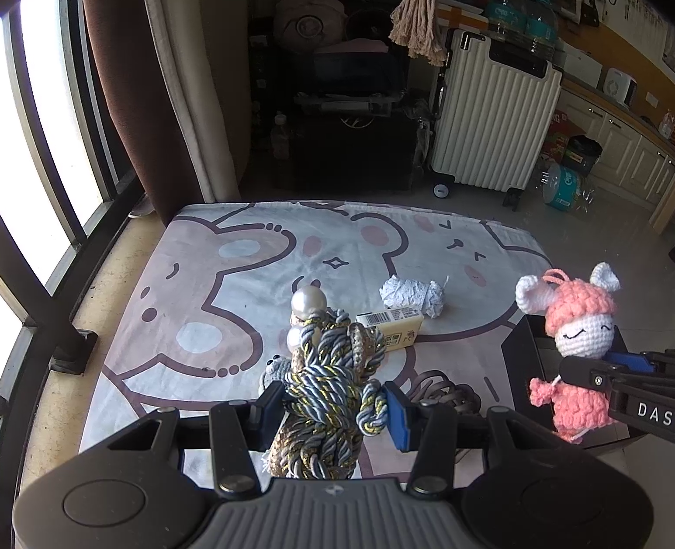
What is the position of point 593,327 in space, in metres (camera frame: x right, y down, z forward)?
(0.162, 0.028, 0.158)

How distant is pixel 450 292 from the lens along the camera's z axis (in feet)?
1.510

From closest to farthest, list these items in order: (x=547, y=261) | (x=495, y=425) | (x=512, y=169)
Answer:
(x=495, y=425), (x=547, y=261), (x=512, y=169)

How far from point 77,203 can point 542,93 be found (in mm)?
1157

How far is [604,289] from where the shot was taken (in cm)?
17.8

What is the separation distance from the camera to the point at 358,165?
86.6 cm

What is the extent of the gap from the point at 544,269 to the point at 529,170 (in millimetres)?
554

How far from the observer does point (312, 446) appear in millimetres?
122

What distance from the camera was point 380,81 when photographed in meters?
0.822

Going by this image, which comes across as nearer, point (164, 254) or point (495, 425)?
point (495, 425)

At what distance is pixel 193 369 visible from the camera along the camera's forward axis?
349mm

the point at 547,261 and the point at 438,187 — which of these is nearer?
the point at 547,261

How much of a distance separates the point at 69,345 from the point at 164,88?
1.350 ft

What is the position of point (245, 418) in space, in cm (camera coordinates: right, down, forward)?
(-3.0, 4.6, 9.6)

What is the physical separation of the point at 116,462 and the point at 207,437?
0.111 ft

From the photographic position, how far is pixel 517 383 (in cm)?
33.7

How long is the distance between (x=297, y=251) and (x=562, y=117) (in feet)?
4.286

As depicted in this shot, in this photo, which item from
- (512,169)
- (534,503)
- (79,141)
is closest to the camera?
(534,503)

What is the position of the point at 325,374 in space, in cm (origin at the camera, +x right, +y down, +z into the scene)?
(-0.5, 4.4, 13.9)

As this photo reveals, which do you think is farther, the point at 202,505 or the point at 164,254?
the point at 164,254

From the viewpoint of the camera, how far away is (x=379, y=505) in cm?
5.0

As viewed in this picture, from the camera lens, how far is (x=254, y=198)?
34.51 inches

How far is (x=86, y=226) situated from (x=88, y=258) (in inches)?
2.87
